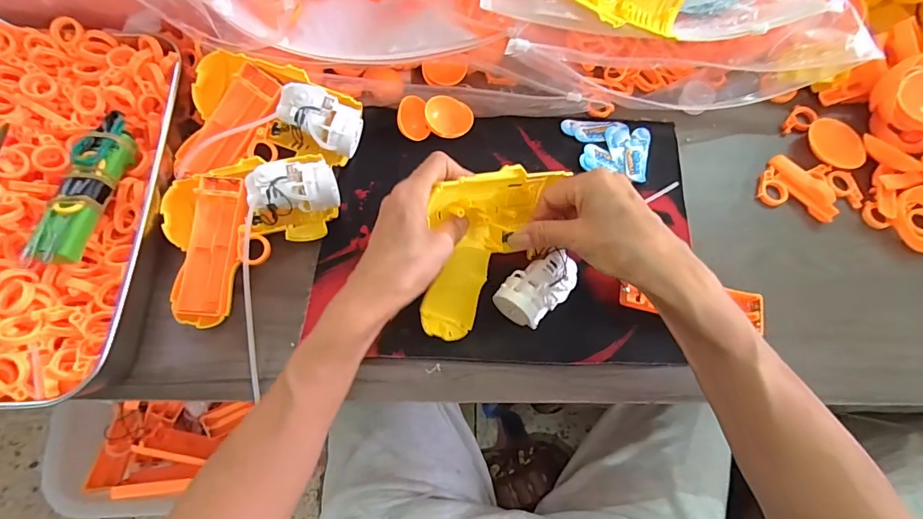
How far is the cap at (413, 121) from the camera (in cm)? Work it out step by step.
Edge pixels: (413, 95), (413, 141)
Physical size ≈ 4.2 cm
Apparent size = 141 − 95 = 46 px
Focal length ≈ 430 px
Depth = focal length × physical size / apparent size = 430 × 4.2 / 46 = 39.3 cm
